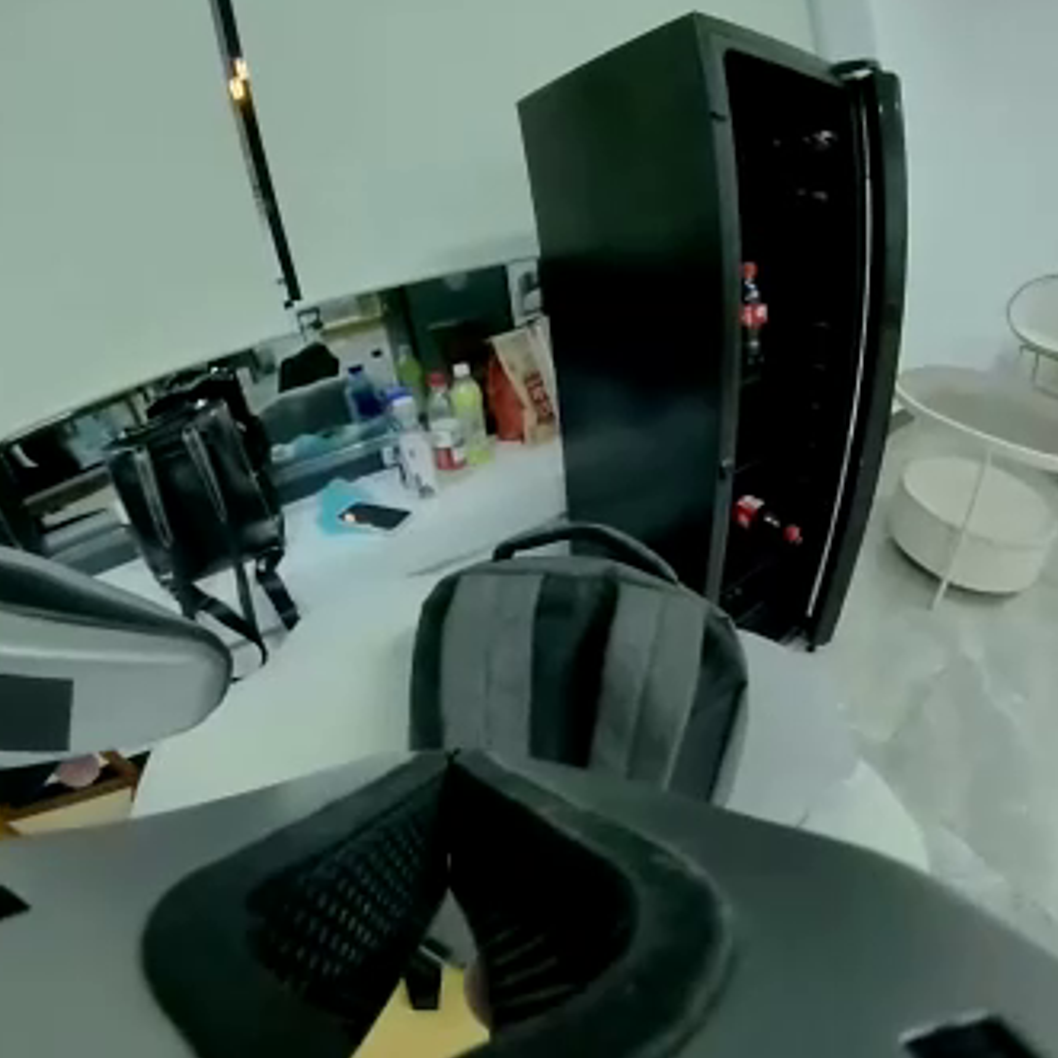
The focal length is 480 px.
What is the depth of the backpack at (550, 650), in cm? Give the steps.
True span ≈ 26.6 cm
Endpoints: (415, 627), (746, 685)
Apparent span = √((746 − 415)² + (685 − 627)²) = 336 px
Depth = focal length × true span ÷ apparent span = 480 × 26.6 ÷ 336 = 38.0 cm
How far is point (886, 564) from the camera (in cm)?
101.2
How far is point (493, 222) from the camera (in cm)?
89.1
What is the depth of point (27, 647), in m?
0.085
